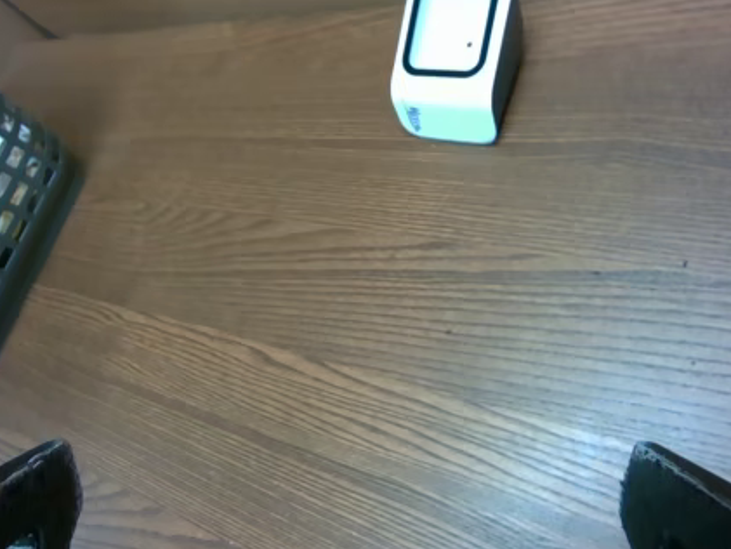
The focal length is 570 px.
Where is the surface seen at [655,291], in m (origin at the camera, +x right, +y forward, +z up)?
(0.199, 0.392, -0.011)

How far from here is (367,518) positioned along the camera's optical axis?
16.58 inches

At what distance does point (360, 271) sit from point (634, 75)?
0.273 m

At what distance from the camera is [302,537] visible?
17.17 inches

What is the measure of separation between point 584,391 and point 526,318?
6.4 centimetres

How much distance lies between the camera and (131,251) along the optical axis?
2.056 ft

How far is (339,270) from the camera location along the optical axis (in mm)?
504

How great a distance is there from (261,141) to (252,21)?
7.28 inches

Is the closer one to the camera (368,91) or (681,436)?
(681,436)

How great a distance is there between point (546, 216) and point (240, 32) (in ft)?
1.489

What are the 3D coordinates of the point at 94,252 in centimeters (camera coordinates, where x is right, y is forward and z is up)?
(-31.9, 65.2, 2.6)

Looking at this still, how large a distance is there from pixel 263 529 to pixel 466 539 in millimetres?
166

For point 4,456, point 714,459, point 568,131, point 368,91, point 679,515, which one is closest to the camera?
point 679,515

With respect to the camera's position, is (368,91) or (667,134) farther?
(368,91)

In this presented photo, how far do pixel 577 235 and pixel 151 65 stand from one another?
595mm

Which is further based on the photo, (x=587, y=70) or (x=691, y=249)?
(x=587, y=70)

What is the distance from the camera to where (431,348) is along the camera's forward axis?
17.50 inches

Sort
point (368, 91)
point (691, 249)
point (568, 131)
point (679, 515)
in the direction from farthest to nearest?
point (368, 91)
point (568, 131)
point (691, 249)
point (679, 515)

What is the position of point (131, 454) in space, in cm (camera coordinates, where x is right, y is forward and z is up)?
(-22.4, 53.1, -17.1)

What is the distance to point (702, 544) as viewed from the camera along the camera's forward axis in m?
0.076

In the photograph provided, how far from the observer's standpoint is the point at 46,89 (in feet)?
2.722

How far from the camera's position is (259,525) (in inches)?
17.86

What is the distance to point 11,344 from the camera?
659 millimetres
